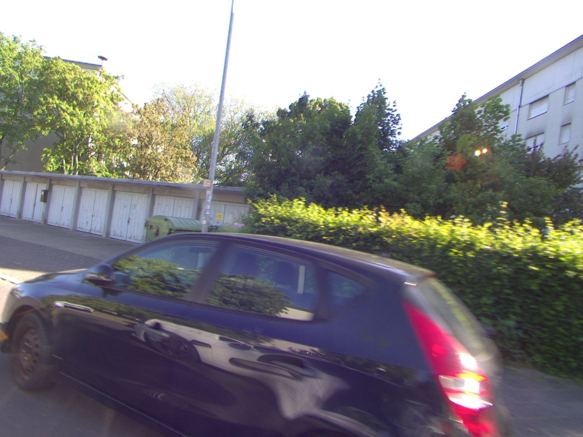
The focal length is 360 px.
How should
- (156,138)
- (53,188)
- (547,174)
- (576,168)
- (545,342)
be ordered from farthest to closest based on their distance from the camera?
1. (156,138)
2. (53,188)
3. (576,168)
4. (547,174)
5. (545,342)

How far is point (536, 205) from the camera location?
10499mm

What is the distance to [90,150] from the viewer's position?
34098 millimetres

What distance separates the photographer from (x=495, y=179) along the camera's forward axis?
11.4 meters

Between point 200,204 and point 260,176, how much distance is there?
3453 mm

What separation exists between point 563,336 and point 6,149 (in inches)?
1937

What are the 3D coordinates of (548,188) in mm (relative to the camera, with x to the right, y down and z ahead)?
(6892, -758, 10065)

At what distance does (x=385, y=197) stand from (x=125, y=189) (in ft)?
40.5

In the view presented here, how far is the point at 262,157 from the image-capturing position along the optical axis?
1283 cm

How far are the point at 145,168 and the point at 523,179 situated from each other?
2384cm

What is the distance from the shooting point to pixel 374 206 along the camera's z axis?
39.6 ft

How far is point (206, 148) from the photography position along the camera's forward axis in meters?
37.5

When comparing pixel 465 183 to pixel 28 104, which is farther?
pixel 28 104

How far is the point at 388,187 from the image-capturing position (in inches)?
438

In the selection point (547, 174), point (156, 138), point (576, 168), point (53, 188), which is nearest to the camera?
point (547, 174)

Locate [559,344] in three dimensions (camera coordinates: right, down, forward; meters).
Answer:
(3.73, 1.69, 5.18)

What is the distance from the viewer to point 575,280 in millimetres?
5227

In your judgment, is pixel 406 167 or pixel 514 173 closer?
pixel 514 173

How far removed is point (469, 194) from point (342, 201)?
13.0ft

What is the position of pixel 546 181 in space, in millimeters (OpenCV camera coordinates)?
(6666, -928, 9841)

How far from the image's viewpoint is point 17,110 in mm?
33331

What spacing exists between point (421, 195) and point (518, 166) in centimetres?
289

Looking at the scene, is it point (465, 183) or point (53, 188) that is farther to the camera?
point (53, 188)
